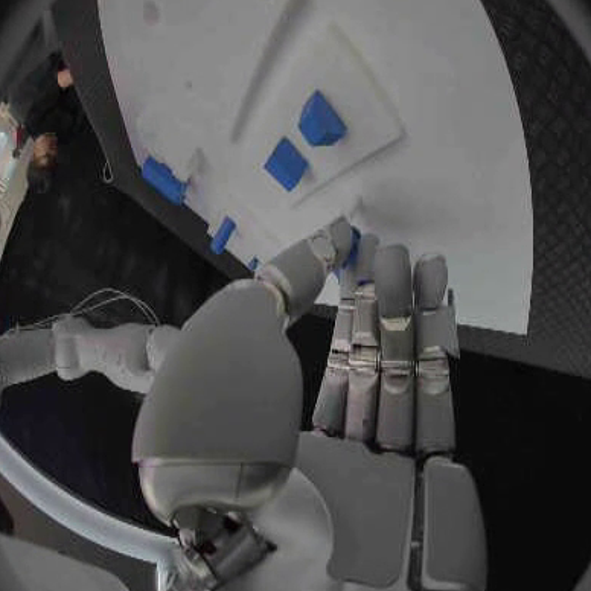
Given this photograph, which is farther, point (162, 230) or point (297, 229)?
point (162, 230)

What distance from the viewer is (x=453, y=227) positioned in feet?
0.347

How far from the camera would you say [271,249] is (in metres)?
0.273

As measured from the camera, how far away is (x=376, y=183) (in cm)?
11.8

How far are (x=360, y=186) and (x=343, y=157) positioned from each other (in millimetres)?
27

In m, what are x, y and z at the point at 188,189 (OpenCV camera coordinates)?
(-0.157, -0.126, 0.271)

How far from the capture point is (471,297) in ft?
0.441

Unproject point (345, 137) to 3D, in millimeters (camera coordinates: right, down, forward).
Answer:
(25, -66, 96)

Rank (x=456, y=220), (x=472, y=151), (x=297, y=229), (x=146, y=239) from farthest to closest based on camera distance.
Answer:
(x=146, y=239)
(x=297, y=229)
(x=456, y=220)
(x=472, y=151)

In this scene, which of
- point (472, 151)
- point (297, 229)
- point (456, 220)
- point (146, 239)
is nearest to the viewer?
point (472, 151)

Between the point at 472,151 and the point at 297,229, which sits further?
the point at 297,229

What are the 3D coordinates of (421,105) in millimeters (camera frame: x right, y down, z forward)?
(54, -69, 68)

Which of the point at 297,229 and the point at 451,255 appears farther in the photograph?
the point at 297,229

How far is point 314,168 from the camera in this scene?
0.125 metres

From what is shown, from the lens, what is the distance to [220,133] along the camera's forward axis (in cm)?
14.4

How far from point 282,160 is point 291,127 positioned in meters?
0.017

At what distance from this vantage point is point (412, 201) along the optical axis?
0.113m

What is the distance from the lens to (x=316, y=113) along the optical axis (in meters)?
0.078

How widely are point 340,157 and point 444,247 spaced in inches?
3.37

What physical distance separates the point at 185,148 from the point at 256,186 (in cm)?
8.7

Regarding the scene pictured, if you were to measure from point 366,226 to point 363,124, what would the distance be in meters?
0.076

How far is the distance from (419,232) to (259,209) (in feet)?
0.512

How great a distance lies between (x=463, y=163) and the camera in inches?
2.93
